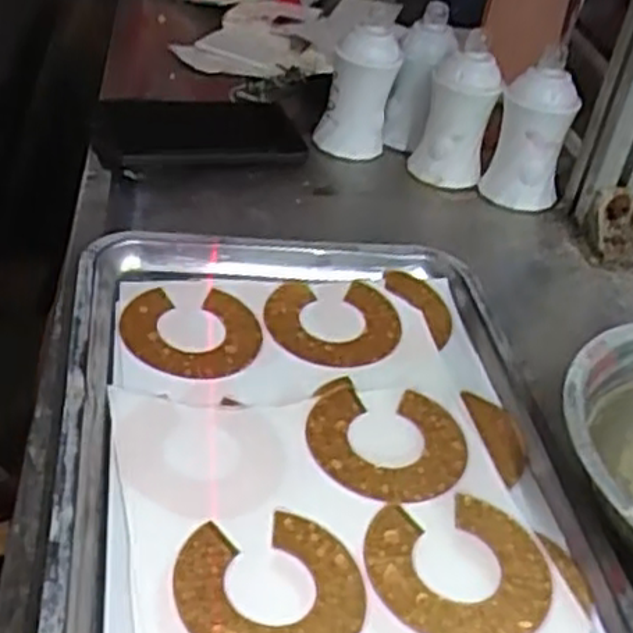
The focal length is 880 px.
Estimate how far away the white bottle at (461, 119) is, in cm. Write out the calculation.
Edges: (478, 29), (439, 188)
Real size ≈ 13.1 cm
Size in the image = √((478 − 439)² + (188 − 29)²) = 164 px
Depth = focal length × real size ÷ size in the image = 880 × 13.1 ÷ 164 = 70.3 cm
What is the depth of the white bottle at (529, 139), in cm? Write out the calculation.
Edges: (559, 46), (514, 211)
Real size ≈ 13.1 cm
Size in the image = √((559 − 514)² + (211 − 46)²) = 171 px
Depth = focal length × real size ÷ size in the image = 880 × 13.1 ÷ 171 = 67.4 cm
